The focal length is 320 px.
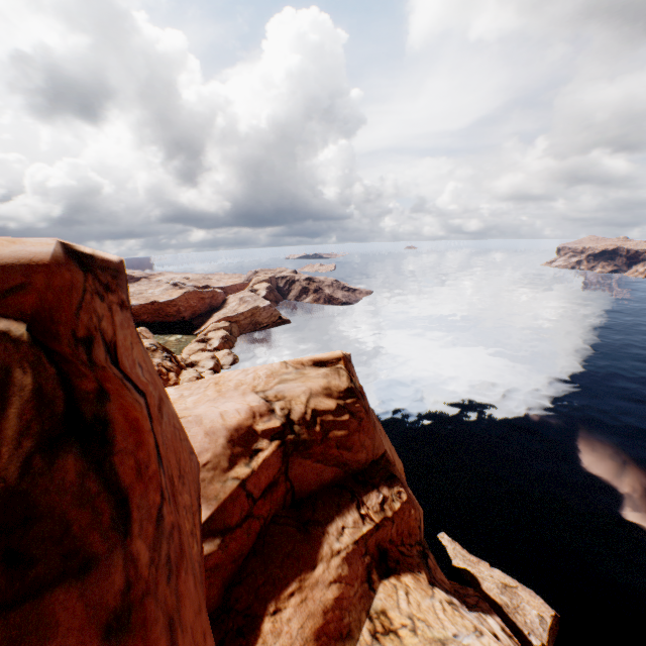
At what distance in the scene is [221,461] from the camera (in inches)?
529

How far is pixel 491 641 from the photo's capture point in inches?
447

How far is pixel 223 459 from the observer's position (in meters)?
13.5

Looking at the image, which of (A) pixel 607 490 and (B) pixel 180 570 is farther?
(A) pixel 607 490

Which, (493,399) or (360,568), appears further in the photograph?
(493,399)

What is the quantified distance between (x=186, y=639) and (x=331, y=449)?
13.9 m

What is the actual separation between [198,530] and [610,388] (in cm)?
7013

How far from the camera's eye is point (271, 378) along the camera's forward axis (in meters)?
19.9

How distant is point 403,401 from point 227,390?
40760mm

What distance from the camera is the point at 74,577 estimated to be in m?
2.25

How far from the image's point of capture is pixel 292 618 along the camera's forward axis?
11016 mm

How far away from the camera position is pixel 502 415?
48.4 metres

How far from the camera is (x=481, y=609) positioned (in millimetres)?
16125

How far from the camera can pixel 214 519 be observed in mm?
11656

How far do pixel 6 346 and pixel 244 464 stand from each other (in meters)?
12.3

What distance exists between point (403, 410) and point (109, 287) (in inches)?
1987

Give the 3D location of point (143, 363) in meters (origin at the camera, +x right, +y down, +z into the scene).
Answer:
(-3.24, 0.74, 5.84)

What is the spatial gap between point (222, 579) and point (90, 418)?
10972mm

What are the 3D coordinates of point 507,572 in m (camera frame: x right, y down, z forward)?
(15.38, 20.86, 26.97)

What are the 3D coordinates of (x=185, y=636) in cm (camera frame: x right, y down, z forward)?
(-149, 339, 349)

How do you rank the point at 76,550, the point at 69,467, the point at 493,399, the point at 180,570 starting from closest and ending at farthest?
the point at 76,550
the point at 69,467
the point at 180,570
the point at 493,399

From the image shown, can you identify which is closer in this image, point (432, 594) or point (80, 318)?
point (80, 318)

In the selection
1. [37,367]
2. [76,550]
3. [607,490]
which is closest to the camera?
[76,550]
